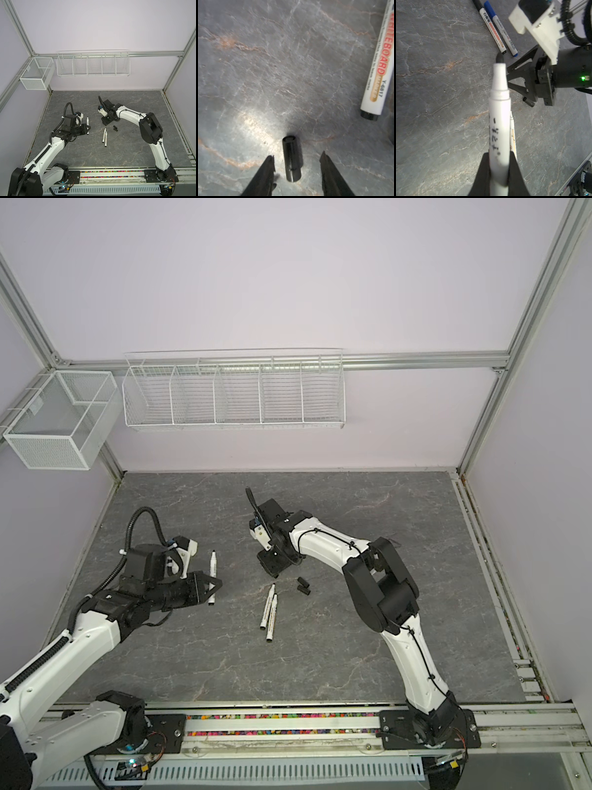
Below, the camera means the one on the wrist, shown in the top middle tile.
Question: Give the depth of the black cap at (291, 159) relative to the camera.
Answer: approx. 10.8 cm

Question: How broad is the black cap at (291, 159)?
Answer: approx. 1.3 cm

Question: Find the real distance, not the image one, between the black-plugged pen at (382, 58) and the black cap at (291, 159).
Answer: approx. 10.3 cm

